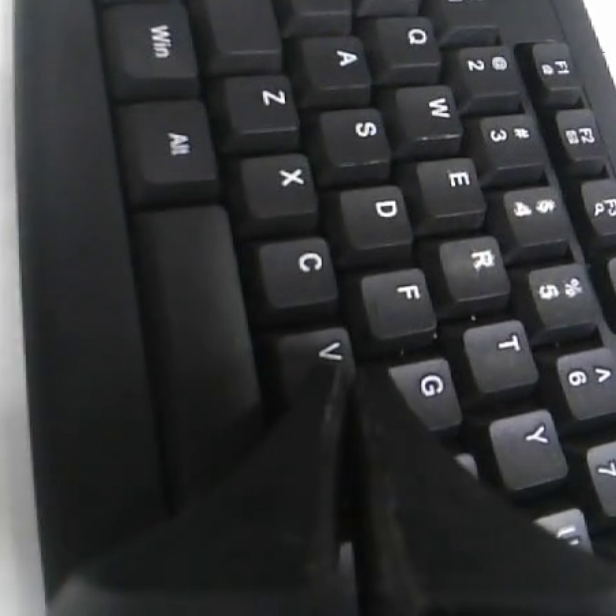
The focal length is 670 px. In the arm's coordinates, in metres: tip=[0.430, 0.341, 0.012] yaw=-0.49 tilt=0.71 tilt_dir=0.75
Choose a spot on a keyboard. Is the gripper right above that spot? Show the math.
Keyboard: at (368, 222)
Where the gripper would land: (339, 451)
Offset right in the image ≈ 0.006 m
Offset up in the image ≈ 0.046 m
Image right, in the arm's axes = (cos(yaw), sin(yaw)) = (cos(-0.49), sin(-0.49)) = (0.882, -0.471)
Image up, in the arm's axes = (-sin(yaw), cos(yaw)) = (0.471, 0.882)
Move = offset right × image right + offset up × image up = 0.006 × (0.882, -0.471) + 0.046 × (0.471, 0.882) = (0.027, 0.038) m
Target = tip + move = (0.430, 0.341) + (0.027, 0.038) = (0.457, 0.379) m
Length of the move = √(0.027² + 0.038²) = 0.047 m
Lined up (within 0.02 m)? 0.047 ≥ 0.02, so no
